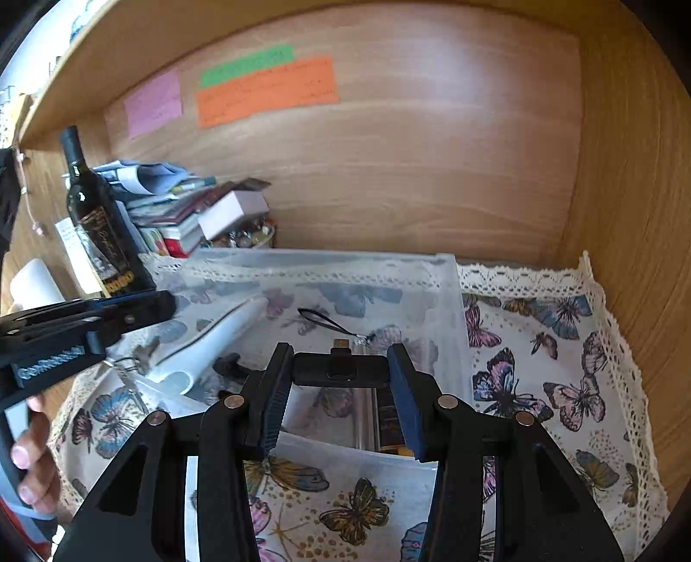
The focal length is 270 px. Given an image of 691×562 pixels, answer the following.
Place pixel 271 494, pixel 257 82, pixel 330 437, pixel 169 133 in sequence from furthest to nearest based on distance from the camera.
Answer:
pixel 169 133, pixel 257 82, pixel 330 437, pixel 271 494

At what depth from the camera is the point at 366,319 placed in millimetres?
257

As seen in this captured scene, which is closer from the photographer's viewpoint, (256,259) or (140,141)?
(256,259)

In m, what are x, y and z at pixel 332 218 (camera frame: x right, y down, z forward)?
(-0.008, -0.093, 0.359)

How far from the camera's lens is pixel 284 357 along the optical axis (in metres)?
0.105

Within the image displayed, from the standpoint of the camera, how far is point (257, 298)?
257 mm

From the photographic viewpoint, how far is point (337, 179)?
0.323 meters

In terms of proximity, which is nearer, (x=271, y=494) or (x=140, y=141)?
(x=271, y=494)

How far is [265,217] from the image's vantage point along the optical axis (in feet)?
1.195

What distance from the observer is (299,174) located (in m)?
0.329

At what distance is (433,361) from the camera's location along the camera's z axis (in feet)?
0.691

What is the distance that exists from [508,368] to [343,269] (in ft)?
0.667

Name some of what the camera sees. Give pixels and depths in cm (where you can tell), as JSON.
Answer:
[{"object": "lace-edged cloth", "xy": [562, 389]}, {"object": "black USB adapter", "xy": [339, 370], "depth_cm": 11.3}, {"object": "clear plastic bin", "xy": [449, 311]}, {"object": "key", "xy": [143, 355]}]

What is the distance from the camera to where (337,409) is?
18.5cm

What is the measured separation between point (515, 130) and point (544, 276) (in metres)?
0.175

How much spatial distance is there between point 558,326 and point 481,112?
0.251 m

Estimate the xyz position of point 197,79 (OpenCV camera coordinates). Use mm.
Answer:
(-201, -294, 251)

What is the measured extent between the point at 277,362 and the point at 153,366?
15.6cm
